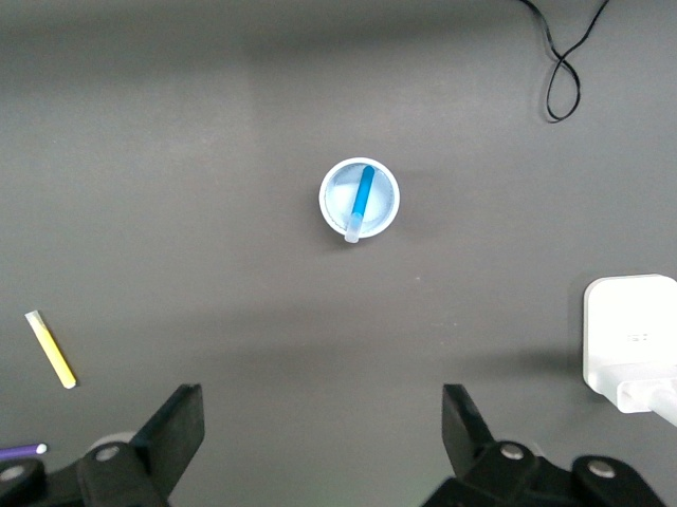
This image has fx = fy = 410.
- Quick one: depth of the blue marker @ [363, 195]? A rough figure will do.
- 50 centimeters
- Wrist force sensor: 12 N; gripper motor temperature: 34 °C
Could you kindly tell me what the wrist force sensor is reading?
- The wrist force sensor is reading 12 N.
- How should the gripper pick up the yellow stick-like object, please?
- Gently, across its narrow width.
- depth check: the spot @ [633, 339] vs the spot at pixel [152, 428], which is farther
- the spot @ [633, 339]
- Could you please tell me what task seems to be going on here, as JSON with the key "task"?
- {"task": "collecting markers into a round white container"}
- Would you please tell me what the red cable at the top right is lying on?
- The cable at the top right is actually black, and it is lying on a grey surface.
